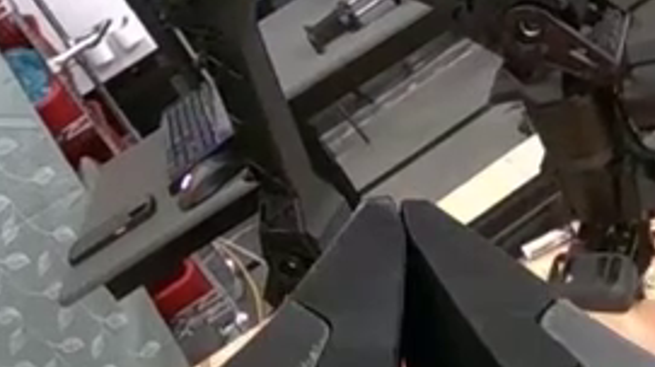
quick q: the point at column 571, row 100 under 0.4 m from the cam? No.
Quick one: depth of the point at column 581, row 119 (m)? It's 0.498 m away.
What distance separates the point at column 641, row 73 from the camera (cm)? It's roughly 47.1 cm from the lens.
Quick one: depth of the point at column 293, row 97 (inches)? About 42.8 in.
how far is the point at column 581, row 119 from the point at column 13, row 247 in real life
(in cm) Close to 202.6 cm.
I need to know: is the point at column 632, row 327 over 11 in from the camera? Yes.
